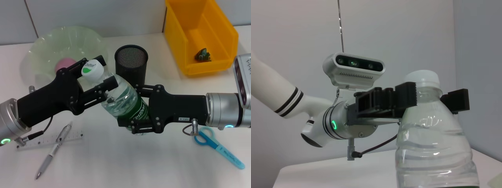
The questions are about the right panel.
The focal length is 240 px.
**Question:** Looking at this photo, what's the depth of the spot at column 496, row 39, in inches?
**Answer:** About 25.3 inches

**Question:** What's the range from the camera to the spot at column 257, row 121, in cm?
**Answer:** About 71.6 centimetres

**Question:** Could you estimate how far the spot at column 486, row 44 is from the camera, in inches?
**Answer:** About 26.9 inches

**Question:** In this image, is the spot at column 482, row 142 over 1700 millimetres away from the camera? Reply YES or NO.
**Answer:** NO

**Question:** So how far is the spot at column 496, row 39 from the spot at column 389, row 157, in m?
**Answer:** About 0.460 metres

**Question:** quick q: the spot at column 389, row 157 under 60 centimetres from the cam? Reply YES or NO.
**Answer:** NO

